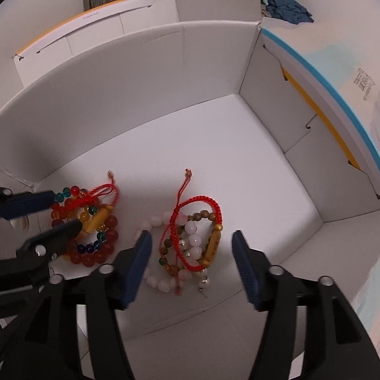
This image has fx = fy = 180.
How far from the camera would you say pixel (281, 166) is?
The camera is 202mm from pixel (281, 166).
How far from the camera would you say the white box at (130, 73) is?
The camera is 134mm from the white box at (130, 73).
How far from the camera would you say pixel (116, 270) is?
The camera is 76mm from pixel (116, 270).
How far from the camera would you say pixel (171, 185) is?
The camera is 188mm from pixel (171, 185).
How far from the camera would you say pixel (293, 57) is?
The camera is 118mm from pixel (293, 57).
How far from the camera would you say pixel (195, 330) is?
The camera is 120mm from pixel (195, 330).
